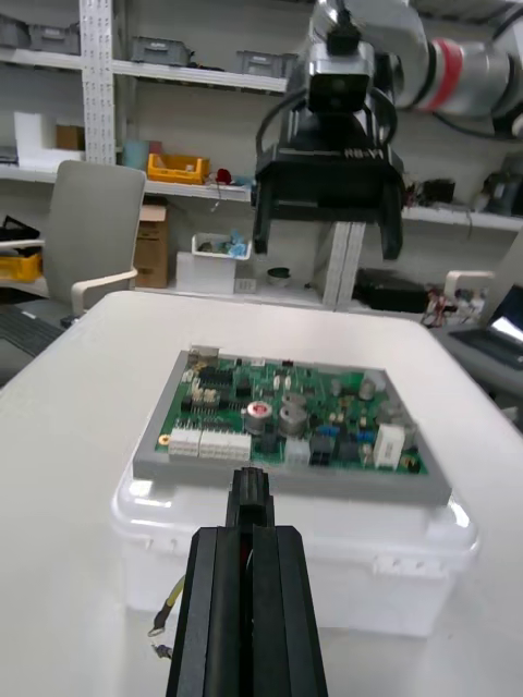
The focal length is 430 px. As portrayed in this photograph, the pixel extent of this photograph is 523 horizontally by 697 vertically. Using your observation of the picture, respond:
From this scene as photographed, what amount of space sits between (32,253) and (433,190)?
2577 mm

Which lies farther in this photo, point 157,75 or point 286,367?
point 157,75

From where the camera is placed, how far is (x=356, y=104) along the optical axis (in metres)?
0.297

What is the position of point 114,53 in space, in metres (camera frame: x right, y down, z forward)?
(-0.740, -1.521, 2.189)

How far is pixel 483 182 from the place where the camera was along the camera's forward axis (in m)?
2.917

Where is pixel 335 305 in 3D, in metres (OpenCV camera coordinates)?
(0.499, -0.268, 2.772)

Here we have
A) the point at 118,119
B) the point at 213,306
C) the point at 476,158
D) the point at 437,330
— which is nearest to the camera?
the point at 213,306

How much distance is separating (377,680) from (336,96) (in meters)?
0.406

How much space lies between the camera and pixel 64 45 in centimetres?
216.9

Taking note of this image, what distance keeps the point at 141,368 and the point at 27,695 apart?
0.451m

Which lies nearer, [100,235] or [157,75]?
[100,235]

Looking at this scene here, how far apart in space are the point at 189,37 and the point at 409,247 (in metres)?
1.910

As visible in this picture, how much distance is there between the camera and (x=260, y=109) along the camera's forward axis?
2.671 m

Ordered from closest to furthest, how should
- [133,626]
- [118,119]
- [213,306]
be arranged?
1. [133,626]
2. [213,306]
3. [118,119]

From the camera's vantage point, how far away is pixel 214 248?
2765 millimetres

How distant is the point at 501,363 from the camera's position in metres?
1.480

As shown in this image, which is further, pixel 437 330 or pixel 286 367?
pixel 437 330

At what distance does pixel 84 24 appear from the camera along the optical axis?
82.22 inches

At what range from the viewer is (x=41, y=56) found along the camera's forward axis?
2124 millimetres

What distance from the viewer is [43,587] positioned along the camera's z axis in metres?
0.333

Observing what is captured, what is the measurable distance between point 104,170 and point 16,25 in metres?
1.375

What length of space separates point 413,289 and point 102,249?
197.1 centimetres

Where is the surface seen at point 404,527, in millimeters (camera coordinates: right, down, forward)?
(94, 116, 272)
